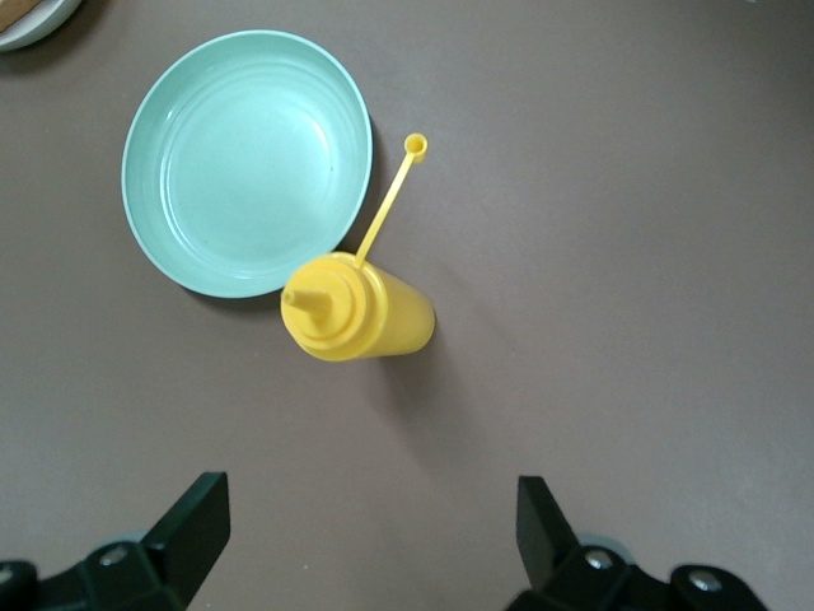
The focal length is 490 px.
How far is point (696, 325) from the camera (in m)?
0.31
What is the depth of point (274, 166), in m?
0.37
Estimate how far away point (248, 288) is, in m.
0.35
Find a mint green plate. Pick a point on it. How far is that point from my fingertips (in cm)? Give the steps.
Where the fingertips would meet: at (377, 487), depth ≈ 16.4 cm
Mint green plate: at (247, 162), depth ≈ 37.7 cm
Ahead = object depth − fingertip depth = 37.7 − 16.4 = 21.3 cm
Right of the fingertips ≈ -11.4 cm
Down from the fingertips ≈ -17.2 cm
Distance = √(ahead² + right² + down²) = √(21.3² + (-11.4)² + (-17.2)²) = 29.7 cm
